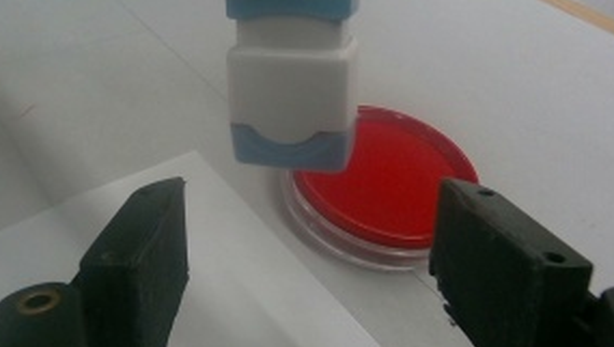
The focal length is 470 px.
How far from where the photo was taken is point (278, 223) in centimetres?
17.5

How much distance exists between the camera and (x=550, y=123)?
26.0 centimetres

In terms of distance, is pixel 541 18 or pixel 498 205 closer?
pixel 498 205

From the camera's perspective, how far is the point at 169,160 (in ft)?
0.610

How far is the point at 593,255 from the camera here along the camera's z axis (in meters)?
0.195

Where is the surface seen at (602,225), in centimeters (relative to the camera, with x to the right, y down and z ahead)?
(12.6, 2.2, 21.0)

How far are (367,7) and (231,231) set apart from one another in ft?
0.705

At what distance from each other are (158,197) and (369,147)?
0.122 metres

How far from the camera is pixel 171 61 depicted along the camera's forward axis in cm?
23.5

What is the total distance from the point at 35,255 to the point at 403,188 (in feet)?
0.434

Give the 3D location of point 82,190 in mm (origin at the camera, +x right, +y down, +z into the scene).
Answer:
(-83, 6, 167)

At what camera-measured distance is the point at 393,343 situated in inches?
5.89

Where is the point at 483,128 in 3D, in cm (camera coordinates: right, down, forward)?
(8.8, -2.3, 24.5)

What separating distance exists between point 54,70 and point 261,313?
155 mm

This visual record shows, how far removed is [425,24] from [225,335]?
0.255 m

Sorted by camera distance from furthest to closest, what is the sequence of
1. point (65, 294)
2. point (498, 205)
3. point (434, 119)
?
point (434, 119) > point (498, 205) > point (65, 294)

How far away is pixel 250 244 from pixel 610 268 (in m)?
0.142

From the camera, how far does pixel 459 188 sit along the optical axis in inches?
3.76

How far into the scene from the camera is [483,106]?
260 mm

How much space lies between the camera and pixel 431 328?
0.156 metres

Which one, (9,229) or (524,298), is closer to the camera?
(524,298)

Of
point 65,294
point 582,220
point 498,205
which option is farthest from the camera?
point 582,220
